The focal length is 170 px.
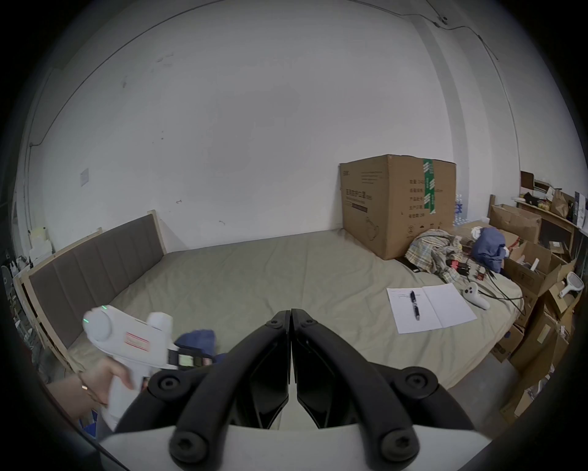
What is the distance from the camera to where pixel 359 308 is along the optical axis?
0.499 meters

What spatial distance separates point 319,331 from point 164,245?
1612mm

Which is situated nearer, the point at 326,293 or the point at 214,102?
the point at 326,293

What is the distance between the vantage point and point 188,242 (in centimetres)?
125.2

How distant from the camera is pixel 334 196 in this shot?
125.6 centimetres

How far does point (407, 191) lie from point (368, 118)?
806mm

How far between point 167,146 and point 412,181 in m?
1.630

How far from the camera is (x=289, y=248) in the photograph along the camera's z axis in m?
1.035

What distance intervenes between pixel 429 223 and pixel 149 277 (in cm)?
162.9

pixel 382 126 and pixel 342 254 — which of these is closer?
pixel 342 254

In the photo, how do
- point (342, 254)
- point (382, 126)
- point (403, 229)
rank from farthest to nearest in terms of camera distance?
point (382, 126) → point (342, 254) → point (403, 229)

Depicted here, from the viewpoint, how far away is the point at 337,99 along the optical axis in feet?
3.320

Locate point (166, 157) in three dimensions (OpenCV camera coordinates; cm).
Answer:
(-98.8, -61.2, 102.8)

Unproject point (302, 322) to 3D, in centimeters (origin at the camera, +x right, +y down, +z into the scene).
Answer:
(0.5, 4.6, 8.5)

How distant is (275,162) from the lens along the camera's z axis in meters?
1.143

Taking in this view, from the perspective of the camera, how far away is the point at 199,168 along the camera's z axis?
1.095 meters

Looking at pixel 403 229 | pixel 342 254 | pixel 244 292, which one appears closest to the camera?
pixel 244 292

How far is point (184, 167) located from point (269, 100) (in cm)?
79.5

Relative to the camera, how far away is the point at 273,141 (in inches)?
43.12

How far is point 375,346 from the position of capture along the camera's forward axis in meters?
0.352

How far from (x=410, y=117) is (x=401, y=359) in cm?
169.4

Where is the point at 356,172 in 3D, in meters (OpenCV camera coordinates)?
(0.373, -0.379, 0.956)

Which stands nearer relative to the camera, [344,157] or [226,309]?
[226,309]
